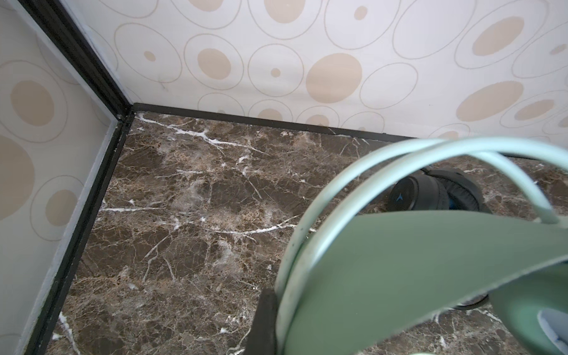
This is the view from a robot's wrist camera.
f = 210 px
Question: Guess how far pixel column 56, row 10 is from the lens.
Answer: 293 mm

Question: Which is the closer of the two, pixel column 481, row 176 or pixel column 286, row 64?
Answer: Pixel column 286, row 64

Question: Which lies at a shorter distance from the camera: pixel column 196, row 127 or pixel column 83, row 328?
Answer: Pixel column 83, row 328

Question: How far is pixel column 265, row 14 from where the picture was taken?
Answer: 312 mm

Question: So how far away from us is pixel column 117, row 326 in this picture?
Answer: 289 mm

